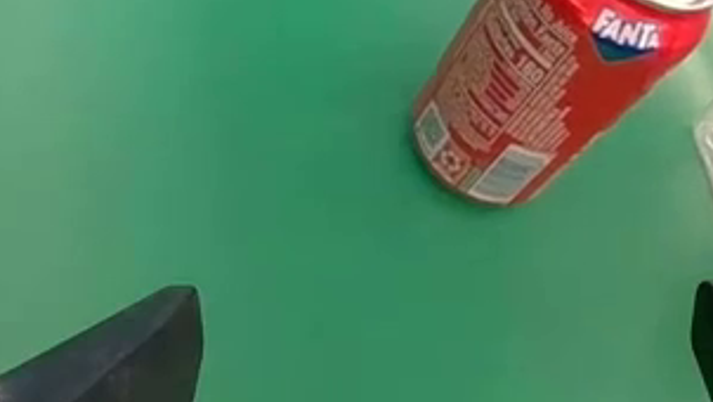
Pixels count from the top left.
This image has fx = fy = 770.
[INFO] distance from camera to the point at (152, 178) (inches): 10.9
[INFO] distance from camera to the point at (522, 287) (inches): 11.9
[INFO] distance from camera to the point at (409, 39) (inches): 13.4
